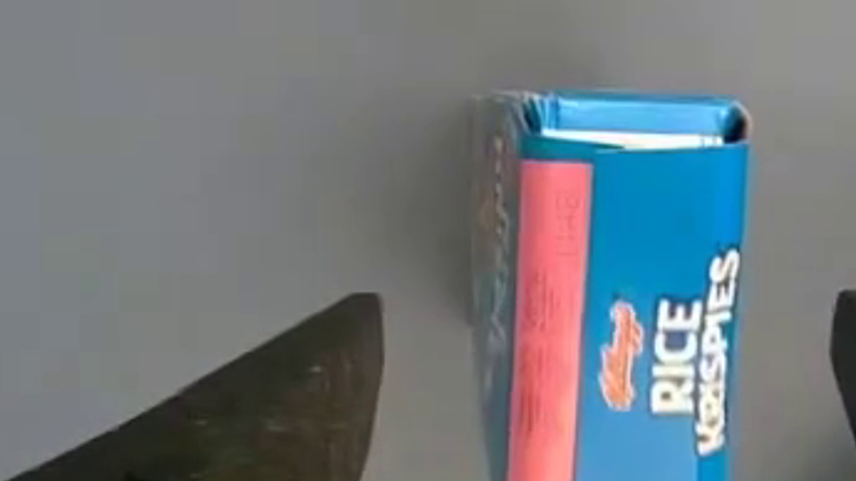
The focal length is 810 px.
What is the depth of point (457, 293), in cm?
25.7
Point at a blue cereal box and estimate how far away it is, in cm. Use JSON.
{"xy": [609, 167], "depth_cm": 13.0}
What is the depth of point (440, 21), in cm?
24.3
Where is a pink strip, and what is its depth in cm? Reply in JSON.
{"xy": [559, 182], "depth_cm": 13.1}
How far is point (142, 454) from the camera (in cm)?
6.5
